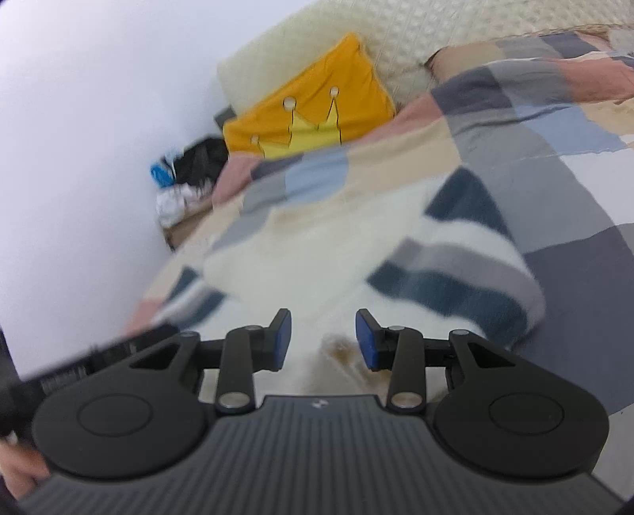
<question>Please tell me the depth of pixel column 320, row 58 as seen from the camera. (in m) A rough figure will do.</question>
<answer>About 0.84 metres.</answer>
<question>Quick check: how far is pixel column 569, row 189 from pixel column 439, row 90 in m? A rough figure will do.</question>
<answer>About 0.46 metres.</answer>
<question>the camera and pixel column 130, row 123 more than 0.5 metres apart? (yes/no)</question>
<answer>Yes.</answer>
<question>What is the Euclidean distance between pixel column 341, row 222 and pixel column 446, row 213 in m? A rough figure will do.</question>
<answer>About 0.19 metres.</answer>
<question>Please tell me the depth of pixel column 439, row 90 as seen from the camera. (in m) A rough figure will do.</question>
<answer>About 0.61 metres.</answer>
<question>Which is more close to camera, pixel column 446, row 213 or pixel column 341, row 222?</question>
<answer>Pixel column 446, row 213.</answer>
